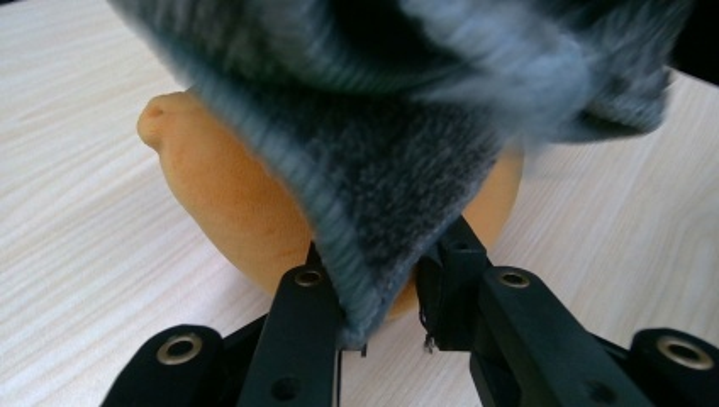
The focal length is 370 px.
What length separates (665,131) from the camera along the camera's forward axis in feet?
0.91

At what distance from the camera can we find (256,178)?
12.8 centimetres

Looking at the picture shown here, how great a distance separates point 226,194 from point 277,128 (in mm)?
73

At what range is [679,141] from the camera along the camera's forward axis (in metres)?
0.27

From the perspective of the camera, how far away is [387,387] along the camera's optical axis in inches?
6.18

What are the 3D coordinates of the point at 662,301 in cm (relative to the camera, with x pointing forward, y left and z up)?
(19.1, -15.8, -5.1)

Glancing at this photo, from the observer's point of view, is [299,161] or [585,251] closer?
[299,161]

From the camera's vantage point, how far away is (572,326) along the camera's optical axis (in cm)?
6.0

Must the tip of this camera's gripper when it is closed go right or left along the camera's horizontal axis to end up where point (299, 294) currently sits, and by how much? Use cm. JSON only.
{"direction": "left", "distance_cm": 2.1}

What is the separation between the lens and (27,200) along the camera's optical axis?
20.2cm

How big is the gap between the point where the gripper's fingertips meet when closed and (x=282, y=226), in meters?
0.04

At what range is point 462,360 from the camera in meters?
0.17

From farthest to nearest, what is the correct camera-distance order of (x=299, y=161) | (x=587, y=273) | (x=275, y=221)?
(x=587, y=273) → (x=275, y=221) → (x=299, y=161)

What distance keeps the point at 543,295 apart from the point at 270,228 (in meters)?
0.09

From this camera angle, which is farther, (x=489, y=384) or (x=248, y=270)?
(x=248, y=270)

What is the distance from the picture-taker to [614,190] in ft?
0.78

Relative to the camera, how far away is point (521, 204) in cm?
22.5

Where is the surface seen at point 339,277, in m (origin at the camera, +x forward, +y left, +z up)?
(0.075, 0.004, -0.015)

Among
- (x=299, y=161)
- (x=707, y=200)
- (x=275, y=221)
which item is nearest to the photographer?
(x=299, y=161)

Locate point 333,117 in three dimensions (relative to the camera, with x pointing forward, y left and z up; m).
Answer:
(0.066, 0.005, 0.015)

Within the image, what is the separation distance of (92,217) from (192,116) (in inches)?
5.24

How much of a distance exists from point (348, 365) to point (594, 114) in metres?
0.13

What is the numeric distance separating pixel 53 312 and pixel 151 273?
0.139 ft

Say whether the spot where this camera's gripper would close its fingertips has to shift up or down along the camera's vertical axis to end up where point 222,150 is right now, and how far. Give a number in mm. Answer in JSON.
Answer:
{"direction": "up", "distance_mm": 26}

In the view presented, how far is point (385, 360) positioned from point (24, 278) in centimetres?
17.6

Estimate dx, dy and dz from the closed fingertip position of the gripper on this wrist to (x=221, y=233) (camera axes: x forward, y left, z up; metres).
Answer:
(0.017, 0.059, -0.003)

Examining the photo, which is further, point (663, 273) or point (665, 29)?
point (663, 273)
